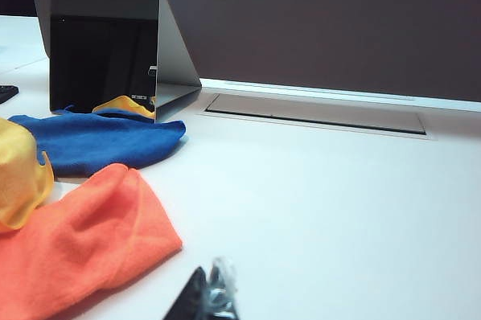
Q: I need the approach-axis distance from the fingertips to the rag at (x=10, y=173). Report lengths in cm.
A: 21.5cm
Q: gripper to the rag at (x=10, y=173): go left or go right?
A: left
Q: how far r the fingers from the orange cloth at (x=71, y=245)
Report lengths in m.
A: 0.246m
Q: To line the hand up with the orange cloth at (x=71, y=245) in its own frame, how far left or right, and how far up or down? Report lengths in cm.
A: left 13.3cm, down 15.2cm
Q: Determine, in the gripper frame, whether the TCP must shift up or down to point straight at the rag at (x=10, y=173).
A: down
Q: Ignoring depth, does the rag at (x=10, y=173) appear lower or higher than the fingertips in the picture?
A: higher
